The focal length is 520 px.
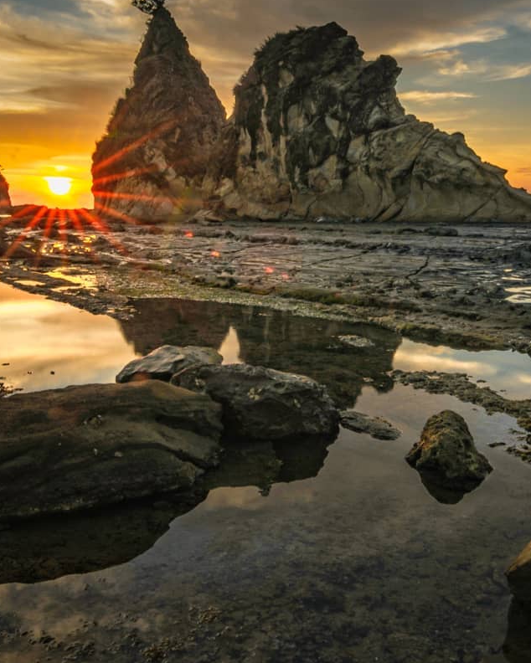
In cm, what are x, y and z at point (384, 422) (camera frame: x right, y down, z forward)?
(159, 115, 710)

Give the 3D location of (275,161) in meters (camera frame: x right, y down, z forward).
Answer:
(1.41, -22.39, 64.93)

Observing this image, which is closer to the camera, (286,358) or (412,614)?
(412,614)

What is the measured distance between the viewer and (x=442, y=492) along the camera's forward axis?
5.43m

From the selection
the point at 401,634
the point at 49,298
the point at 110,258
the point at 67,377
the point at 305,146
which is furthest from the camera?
the point at 305,146

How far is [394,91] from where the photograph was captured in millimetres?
59153

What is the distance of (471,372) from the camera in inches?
355

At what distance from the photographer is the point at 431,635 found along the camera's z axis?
3.76m

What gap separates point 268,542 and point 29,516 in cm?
217

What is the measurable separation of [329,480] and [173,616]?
2293mm

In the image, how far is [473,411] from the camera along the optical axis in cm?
737

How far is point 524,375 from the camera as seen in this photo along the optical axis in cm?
877

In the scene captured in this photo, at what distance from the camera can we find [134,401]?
20.8 feet

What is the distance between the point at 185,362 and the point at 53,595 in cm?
394

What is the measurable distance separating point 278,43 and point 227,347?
66760 mm

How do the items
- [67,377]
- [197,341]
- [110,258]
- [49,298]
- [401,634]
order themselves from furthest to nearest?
[110,258]
[49,298]
[197,341]
[67,377]
[401,634]

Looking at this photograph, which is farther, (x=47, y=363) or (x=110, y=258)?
(x=110, y=258)

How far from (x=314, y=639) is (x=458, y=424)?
3.18 metres

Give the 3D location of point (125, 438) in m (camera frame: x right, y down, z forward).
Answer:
(-1.46, 1.07, 5.74)

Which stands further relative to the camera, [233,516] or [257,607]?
[233,516]

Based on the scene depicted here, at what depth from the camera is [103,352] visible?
1022cm

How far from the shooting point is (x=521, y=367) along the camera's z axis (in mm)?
9148

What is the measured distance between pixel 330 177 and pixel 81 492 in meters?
59.5
